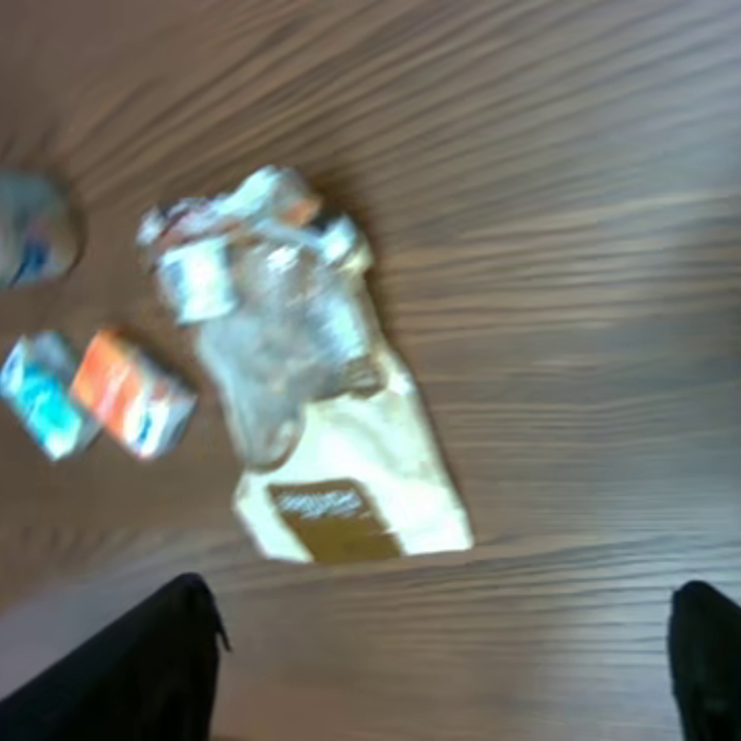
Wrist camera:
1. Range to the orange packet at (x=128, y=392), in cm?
41.2cm
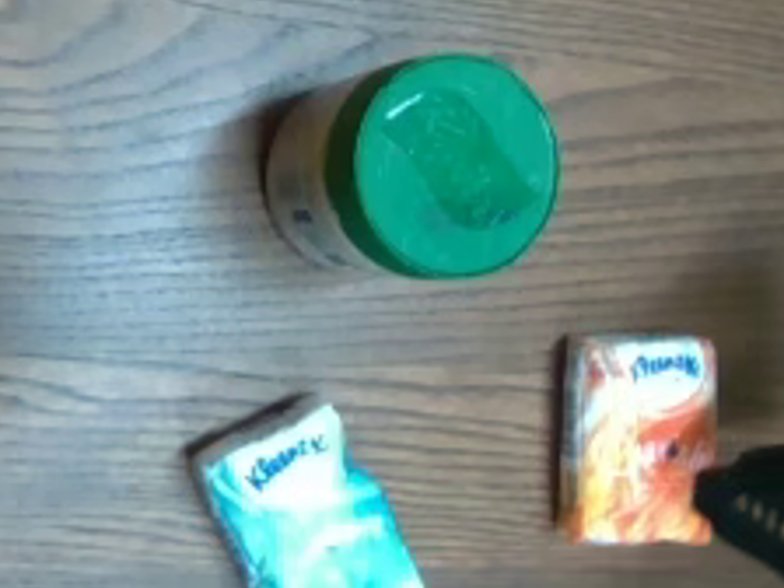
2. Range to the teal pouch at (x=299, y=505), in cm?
36.9cm
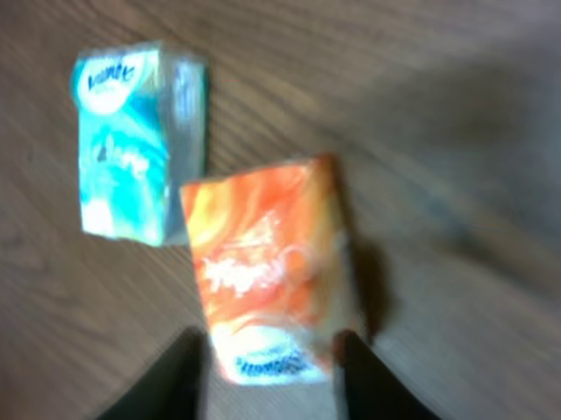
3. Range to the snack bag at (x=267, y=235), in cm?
12.1cm
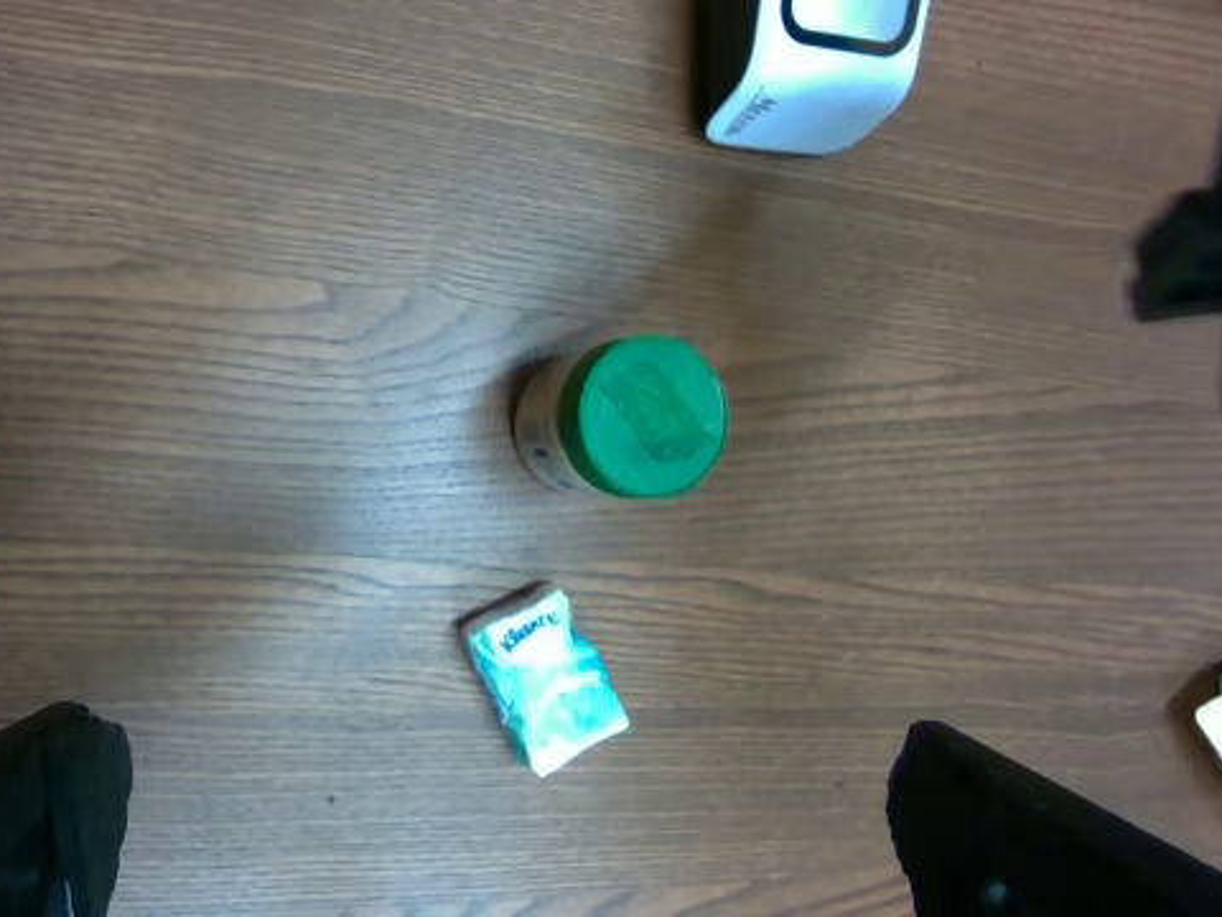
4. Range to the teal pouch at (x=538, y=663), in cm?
36.9cm
